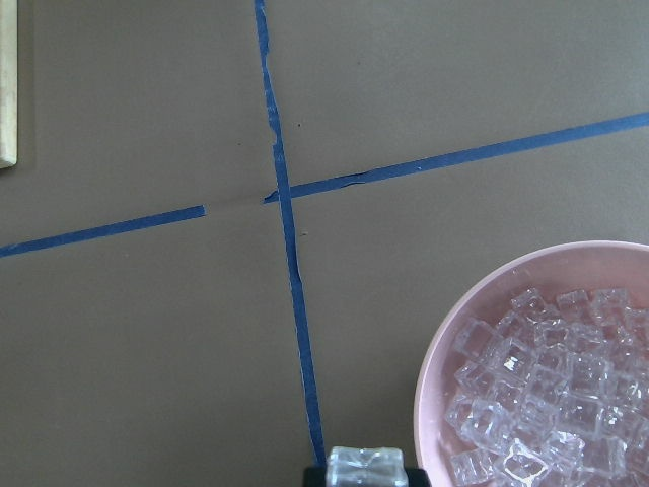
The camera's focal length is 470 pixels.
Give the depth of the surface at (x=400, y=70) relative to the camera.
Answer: ~40.0 centimeters
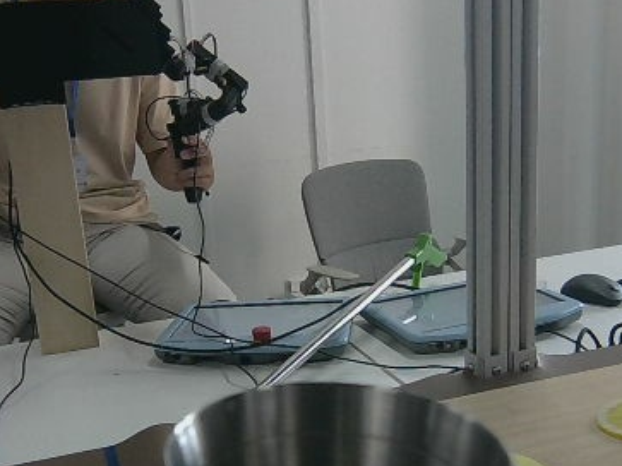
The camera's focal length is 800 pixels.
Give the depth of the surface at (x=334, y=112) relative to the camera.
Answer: ~280.6 centimeters
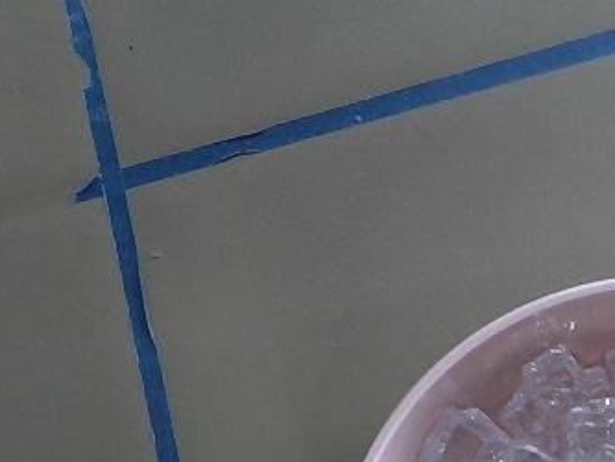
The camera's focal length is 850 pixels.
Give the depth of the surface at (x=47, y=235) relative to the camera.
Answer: ~39.2 centimeters
